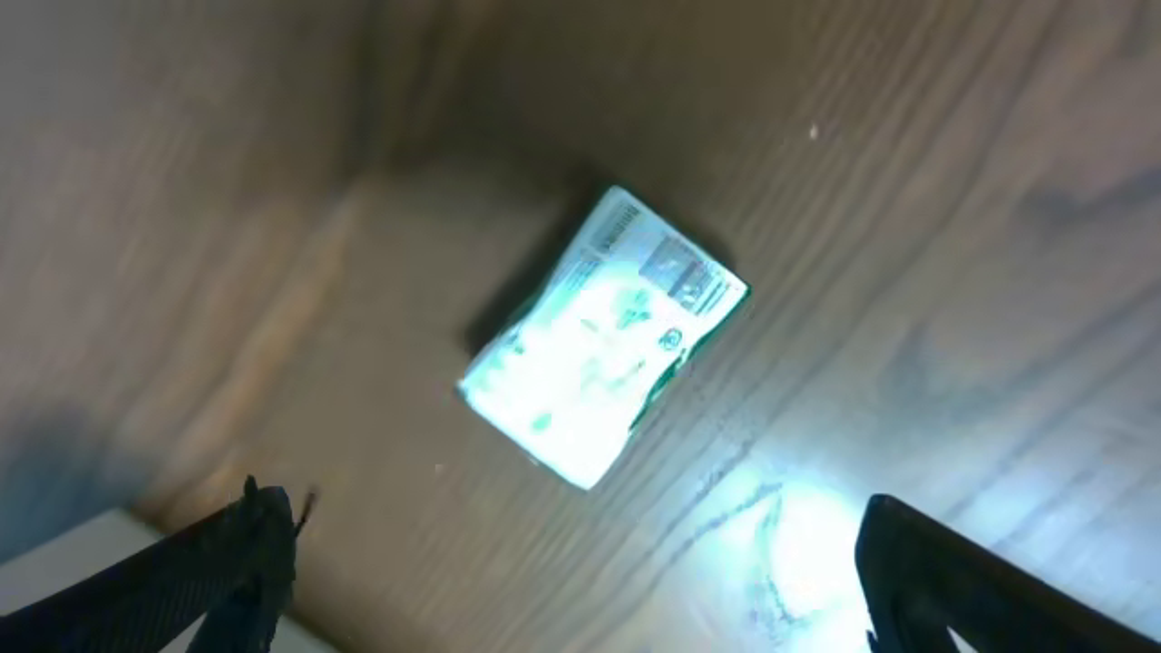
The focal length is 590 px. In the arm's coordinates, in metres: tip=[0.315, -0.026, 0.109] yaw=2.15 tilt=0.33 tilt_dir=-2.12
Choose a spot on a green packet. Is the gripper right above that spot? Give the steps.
Green packet: pixel (563, 381)
Where the gripper would land: (619, 398)
Offset right in the picture ≈ -0.018 m
Offset up in the picture ≈ 0.006 m
Picture right, in the arm's axes = (cos(yaw), sin(yaw)) = (cos(2.15), sin(2.15)) = (-0.547, 0.837)
Picture up, in the arm's axes = (-sin(yaw), cos(yaw)) = (-0.837, -0.547)
Move = offset right × picture right + offset up × picture up = -0.018 × (-0.547, 0.837) + 0.006 × (-0.837, -0.547) = (0.005, -0.018) m
Target = tip + move = (0.315, -0.026) + (0.005, -0.018) = (0.320, -0.044) m
Length of the move = √(0.005² + (-0.018)²) = 0.019 m
Lined up (within 0.02 m)? 0.019 < 0.02, so yes
